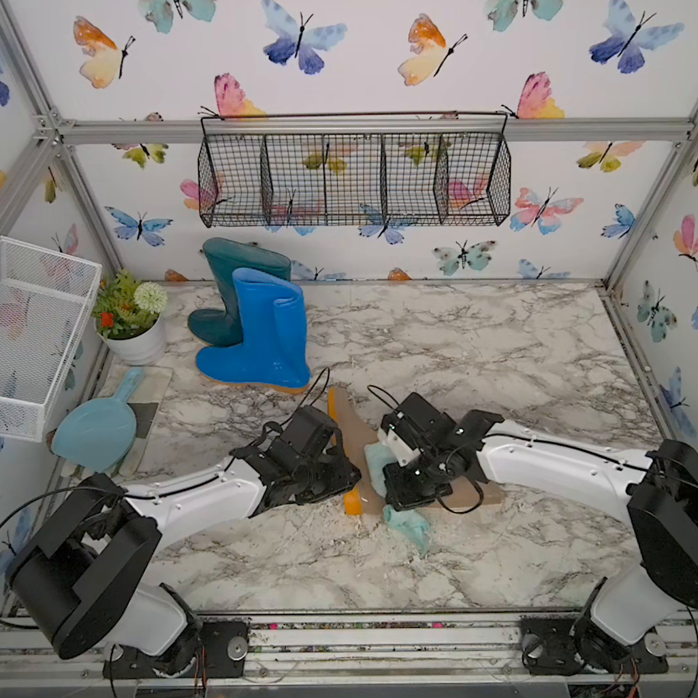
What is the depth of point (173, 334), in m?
1.135
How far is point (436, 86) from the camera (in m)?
0.913
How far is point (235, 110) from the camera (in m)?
0.937
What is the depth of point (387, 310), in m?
1.180
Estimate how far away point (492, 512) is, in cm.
88.4
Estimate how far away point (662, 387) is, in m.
1.088
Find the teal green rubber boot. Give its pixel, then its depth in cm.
(214, 327), 108.9 cm
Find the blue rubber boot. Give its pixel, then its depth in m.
(272, 312), 0.850 m
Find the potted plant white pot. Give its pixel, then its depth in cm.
(131, 326), 102.8 cm
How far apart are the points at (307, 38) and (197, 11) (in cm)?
17.7
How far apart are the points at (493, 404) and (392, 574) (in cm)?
38.2
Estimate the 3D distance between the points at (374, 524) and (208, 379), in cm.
43.9
